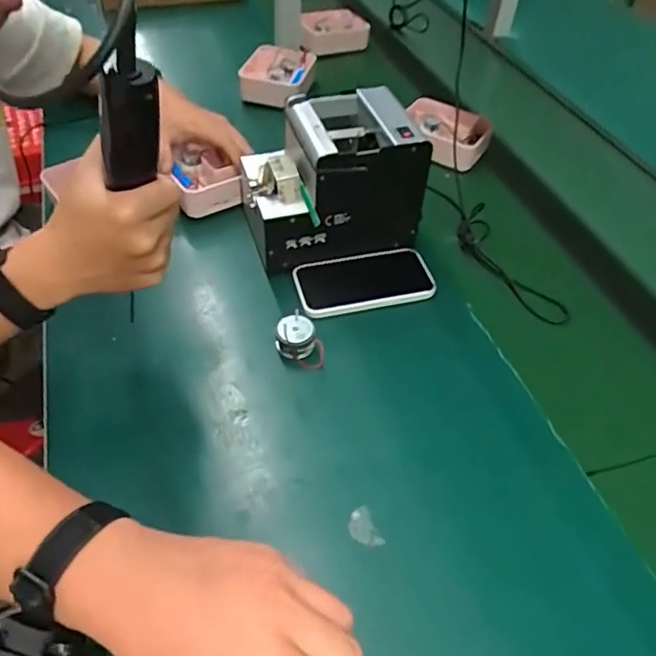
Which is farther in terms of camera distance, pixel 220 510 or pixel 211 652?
pixel 220 510

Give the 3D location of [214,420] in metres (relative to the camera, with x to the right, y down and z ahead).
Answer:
(-0.105, 0.086, 0.526)

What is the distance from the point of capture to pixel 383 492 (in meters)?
0.474

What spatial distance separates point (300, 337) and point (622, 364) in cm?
33.6

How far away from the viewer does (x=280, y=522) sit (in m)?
0.465

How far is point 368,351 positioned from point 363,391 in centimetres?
5.0

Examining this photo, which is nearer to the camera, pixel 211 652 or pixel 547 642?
pixel 211 652

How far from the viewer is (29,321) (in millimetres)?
452

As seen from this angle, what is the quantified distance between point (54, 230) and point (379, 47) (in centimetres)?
91.5

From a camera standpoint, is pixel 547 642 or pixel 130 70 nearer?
pixel 130 70

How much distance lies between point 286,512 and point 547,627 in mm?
212

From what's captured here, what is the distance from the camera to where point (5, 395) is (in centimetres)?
72.3

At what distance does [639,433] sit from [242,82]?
727mm

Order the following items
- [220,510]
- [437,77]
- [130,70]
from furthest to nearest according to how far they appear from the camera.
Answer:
1. [437,77]
2. [220,510]
3. [130,70]

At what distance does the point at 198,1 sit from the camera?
3.869ft

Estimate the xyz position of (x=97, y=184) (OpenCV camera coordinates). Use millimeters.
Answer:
(-172, -107, 423)

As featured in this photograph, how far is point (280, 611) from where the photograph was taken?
0.310 m

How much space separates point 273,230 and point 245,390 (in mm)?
174

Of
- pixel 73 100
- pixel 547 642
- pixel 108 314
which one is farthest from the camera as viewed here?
pixel 73 100

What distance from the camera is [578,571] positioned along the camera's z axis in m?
0.424

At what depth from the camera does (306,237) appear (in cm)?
61.8

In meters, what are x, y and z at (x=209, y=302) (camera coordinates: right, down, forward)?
(-0.125, -0.027, 0.600)

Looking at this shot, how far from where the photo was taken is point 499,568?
43.7 cm
